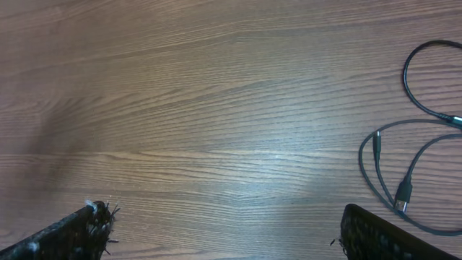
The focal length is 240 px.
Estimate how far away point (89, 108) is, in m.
0.500
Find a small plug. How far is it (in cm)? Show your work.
Location: (405, 188)
Endpoints: (398, 210), (408, 180)
Span in pixels = √((408 − 398)² + (210 − 180)²) = 32 px
Real span ≈ 4.3 cm
Distance = focal length × real span ÷ span in pixels = 240 × 4.3 ÷ 32 = 32.2 cm
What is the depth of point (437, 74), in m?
0.338
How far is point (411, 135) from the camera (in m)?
0.332
